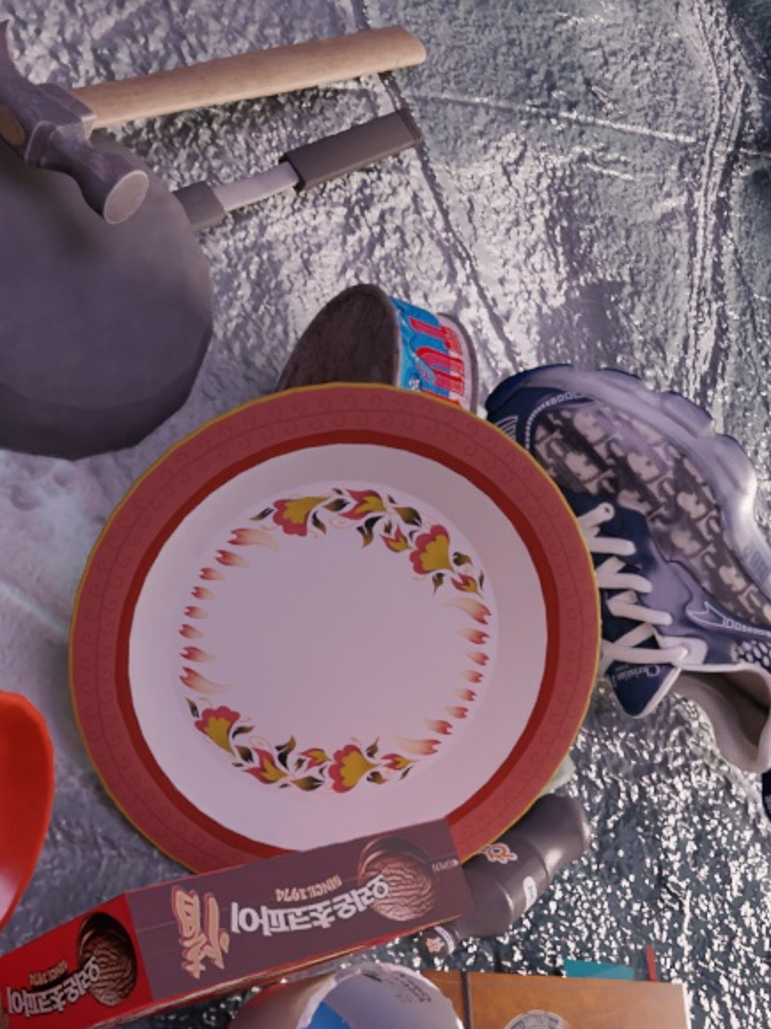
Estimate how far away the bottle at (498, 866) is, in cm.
76.8
